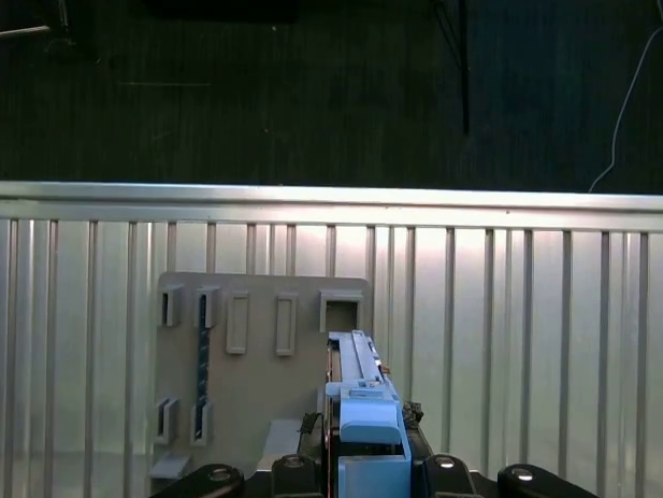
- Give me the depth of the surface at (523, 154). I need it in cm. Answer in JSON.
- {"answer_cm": 124.9}
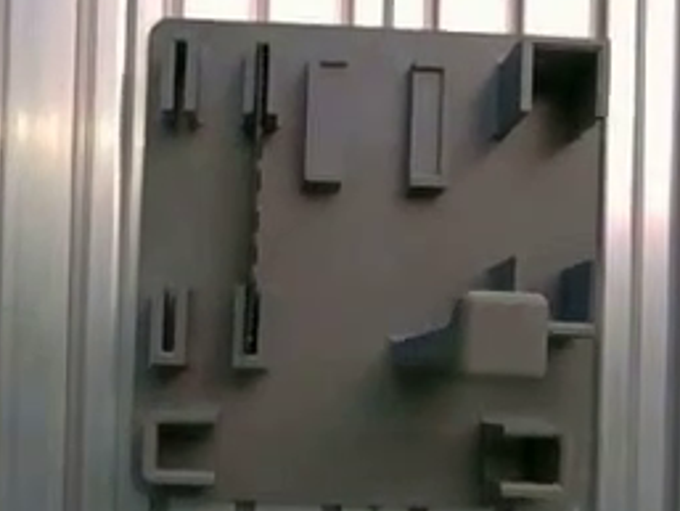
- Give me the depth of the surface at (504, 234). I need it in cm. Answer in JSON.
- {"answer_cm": 49.0}
